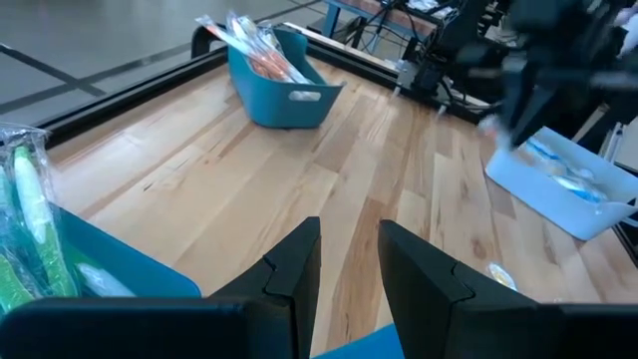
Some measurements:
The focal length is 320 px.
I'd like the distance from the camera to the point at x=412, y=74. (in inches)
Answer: 29.9 in or so.
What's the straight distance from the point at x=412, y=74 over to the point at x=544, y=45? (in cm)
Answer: 46.8 cm or so.
